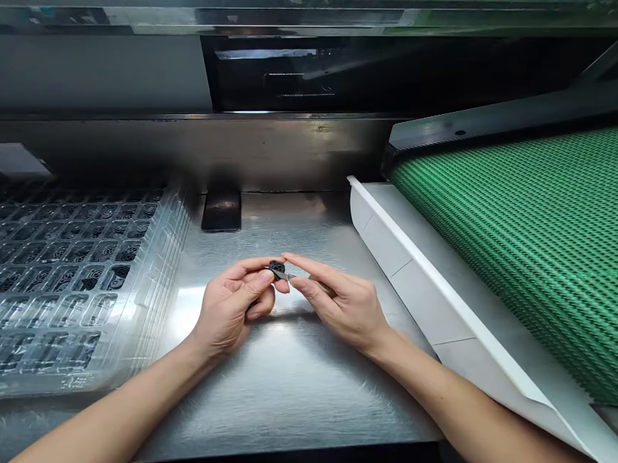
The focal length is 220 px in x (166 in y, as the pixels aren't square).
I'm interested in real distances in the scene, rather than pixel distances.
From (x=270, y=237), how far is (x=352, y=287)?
0.769ft

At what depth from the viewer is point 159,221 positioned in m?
0.33

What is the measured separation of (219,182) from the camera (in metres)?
0.53

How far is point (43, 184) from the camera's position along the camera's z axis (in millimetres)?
344

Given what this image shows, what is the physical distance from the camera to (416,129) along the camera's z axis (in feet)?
1.40

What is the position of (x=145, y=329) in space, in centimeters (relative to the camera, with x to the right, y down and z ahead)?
(-19.6, 15.7, 23.6)

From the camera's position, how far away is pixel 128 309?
0.22 metres

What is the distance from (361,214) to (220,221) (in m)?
0.28

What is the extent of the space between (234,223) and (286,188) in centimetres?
18.7

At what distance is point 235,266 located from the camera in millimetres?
252

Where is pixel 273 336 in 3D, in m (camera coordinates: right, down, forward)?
(-0.049, 0.191, 0.302)

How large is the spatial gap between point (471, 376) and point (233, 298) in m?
0.28

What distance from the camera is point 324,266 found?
0.829ft

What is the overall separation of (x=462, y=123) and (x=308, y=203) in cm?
31.2

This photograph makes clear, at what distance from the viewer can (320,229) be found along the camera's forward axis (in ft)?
1.59

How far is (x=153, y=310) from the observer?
258mm

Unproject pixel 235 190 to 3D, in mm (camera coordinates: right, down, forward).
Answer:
(-182, -135, 537)
